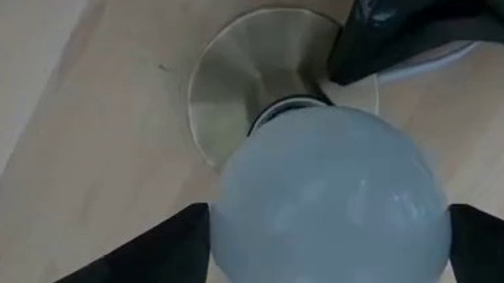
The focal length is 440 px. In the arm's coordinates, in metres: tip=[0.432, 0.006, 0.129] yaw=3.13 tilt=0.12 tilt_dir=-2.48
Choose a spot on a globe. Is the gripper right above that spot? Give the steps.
Globe: pixel (330, 230)
Where the gripper would land: (327, 218)
Error right in the image ≈ -0.001 m
Error up in the image ≈ 0.003 m
Image right, in the arm's axes = (cos(yaw), sin(yaw)) = (cos(3.13), sin(3.13)) = (-1.000, 0.012)
Image up, in the arm's axes = (-sin(yaw), cos(yaw)) = (-0.012, -1.000)
Move = error right × image right + error up × image up = -0.001 × (-1.000, 0.012) + 0.003 × (-0.012, -1.000) = (0.001, -0.003) m
Target = tip + move = (0.432, 0.006) + (0.001, -0.003) = (0.433, 0.003) m
Distance to move = √(0.001² + (-0.003)²) = 0.003 m
Lined up (within 0.02 m)? 0.003 < 0.02, so yes
